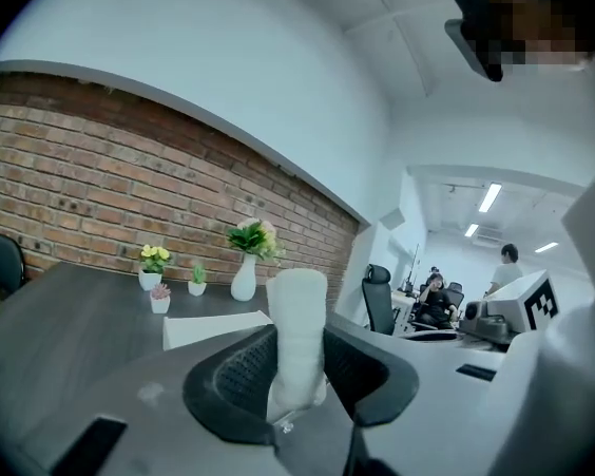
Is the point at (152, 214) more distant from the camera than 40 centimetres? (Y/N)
Y
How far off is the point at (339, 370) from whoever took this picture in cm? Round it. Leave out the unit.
7
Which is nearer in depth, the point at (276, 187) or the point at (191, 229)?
point at (191, 229)
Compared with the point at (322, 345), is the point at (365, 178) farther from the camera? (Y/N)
Y
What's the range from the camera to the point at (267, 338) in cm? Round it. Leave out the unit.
8
